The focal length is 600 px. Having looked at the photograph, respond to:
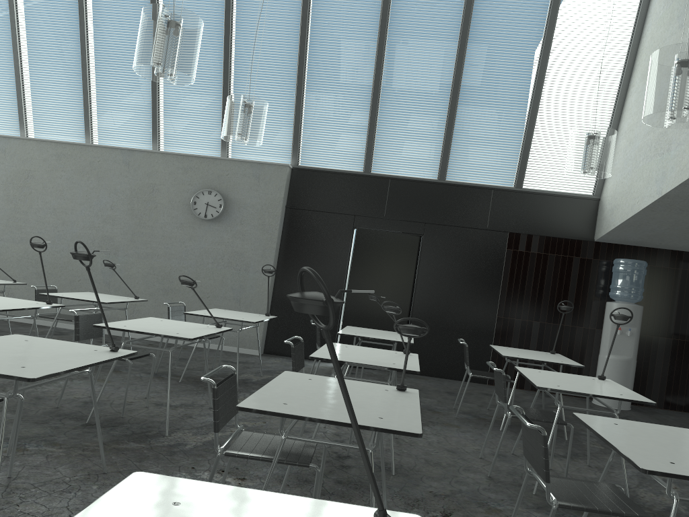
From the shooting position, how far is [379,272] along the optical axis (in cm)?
776

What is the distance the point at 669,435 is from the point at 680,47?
1999mm

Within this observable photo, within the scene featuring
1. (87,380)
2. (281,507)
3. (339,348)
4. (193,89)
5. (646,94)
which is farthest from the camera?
(193,89)

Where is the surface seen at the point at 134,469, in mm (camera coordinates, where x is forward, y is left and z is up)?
(3264, 1150, -1154)

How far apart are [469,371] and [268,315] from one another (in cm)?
214

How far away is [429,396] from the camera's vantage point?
6424mm

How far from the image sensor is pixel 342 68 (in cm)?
766

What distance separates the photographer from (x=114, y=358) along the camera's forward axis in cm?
290

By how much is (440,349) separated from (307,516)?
6.58m

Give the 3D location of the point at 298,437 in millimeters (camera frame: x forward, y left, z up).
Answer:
(2357, 182, -706)

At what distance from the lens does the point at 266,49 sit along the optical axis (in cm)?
774

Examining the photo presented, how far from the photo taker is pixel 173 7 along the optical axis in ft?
11.4

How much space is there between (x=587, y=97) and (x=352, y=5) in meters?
3.11

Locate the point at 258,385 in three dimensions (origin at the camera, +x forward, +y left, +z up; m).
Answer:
(5.89, 0.85, -1.25)

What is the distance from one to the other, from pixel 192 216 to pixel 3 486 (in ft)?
17.7

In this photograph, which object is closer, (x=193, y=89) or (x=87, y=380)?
(x=87, y=380)

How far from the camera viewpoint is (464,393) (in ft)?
18.0

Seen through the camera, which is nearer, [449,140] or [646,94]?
[646,94]

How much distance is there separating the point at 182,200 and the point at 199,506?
705 cm

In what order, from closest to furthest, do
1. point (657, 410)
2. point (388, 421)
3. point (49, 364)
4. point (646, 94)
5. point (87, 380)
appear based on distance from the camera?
1. point (388, 421)
2. point (49, 364)
3. point (646, 94)
4. point (87, 380)
5. point (657, 410)

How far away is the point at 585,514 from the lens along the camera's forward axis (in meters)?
2.88

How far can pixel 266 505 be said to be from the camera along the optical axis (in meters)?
1.36
